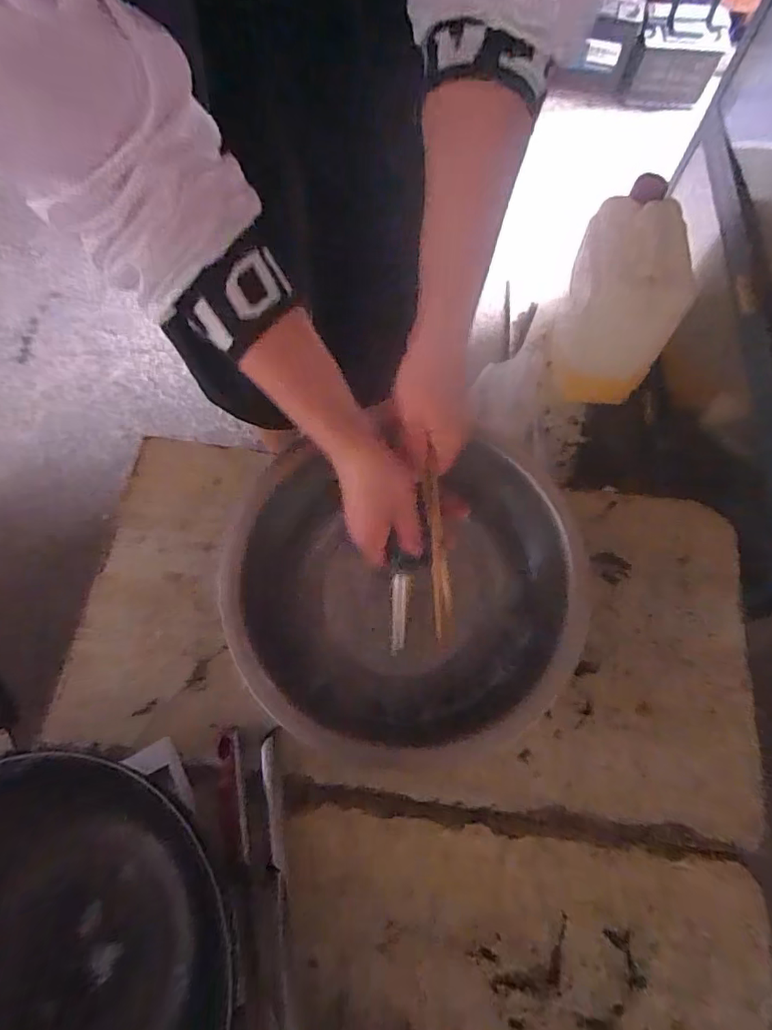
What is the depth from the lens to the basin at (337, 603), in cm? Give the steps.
Edge pixels: (218, 601), (590, 603)
Actual size across the line of sight: about 36.0 cm
Size in pixels = sqrt((590 - 218)^2 + (603 - 601)^2) = 372 px
Focal length: about 510 px
Depth = focal length * actual size / size in pixels = 510 * 36.0 / 372 = 49.4 cm
